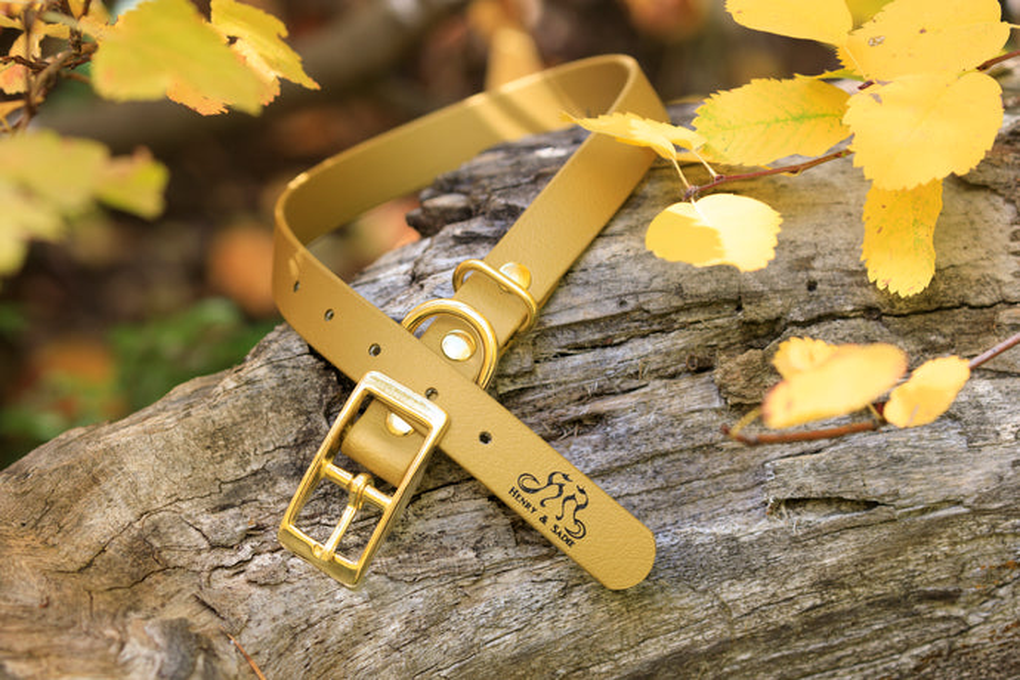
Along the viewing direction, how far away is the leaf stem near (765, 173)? Close to 23.0 cm.
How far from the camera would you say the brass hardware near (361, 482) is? Depth: 22.2 cm.
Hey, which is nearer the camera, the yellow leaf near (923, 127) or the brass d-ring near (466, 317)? I'd say the yellow leaf.
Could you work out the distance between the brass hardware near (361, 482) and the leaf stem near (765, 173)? Straight line: 12.6 cm.
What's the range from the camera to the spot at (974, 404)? Looks like 24.1 cm.
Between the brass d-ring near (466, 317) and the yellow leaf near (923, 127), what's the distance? Somewhere around 11.4 cm.
